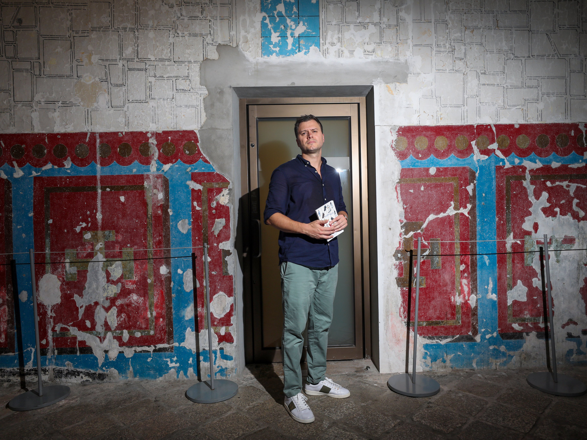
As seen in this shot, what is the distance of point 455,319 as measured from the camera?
274 cm

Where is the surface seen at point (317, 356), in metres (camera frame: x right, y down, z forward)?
(0.16, 0.90, 2.40)

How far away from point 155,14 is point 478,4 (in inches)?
94.7

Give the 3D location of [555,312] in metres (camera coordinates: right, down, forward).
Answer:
(2.01, 0.71, 2.73)

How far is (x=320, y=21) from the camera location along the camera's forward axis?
106 inches

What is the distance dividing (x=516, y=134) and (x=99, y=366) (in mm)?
3576

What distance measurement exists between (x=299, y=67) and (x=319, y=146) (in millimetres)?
772

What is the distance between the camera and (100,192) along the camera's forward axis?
274cm

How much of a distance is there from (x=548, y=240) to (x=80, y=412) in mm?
3482

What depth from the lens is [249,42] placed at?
2.71 meters

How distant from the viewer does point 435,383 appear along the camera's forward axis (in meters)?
2.52

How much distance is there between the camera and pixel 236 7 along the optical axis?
8.85 feet

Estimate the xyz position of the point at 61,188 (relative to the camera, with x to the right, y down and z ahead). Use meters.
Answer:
(-1.70, -0.23, 2.75)

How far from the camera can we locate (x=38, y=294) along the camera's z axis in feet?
9.05

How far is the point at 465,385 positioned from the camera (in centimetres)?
251

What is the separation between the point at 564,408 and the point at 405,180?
1755mm

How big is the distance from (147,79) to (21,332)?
208 cm

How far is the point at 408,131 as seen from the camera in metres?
2.71
